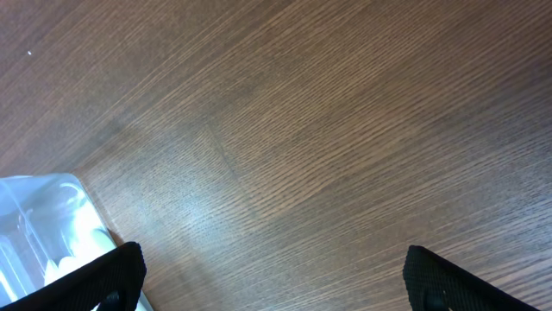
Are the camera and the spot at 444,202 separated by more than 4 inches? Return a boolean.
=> true
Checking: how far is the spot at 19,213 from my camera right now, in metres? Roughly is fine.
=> around 0.31 metres
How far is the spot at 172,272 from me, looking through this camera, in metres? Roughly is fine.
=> around 0.27 metres
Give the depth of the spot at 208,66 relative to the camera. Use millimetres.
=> around 246 millimetres
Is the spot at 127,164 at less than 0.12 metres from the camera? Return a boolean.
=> false
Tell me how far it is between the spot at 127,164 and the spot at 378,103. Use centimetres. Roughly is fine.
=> around 24 centimetres
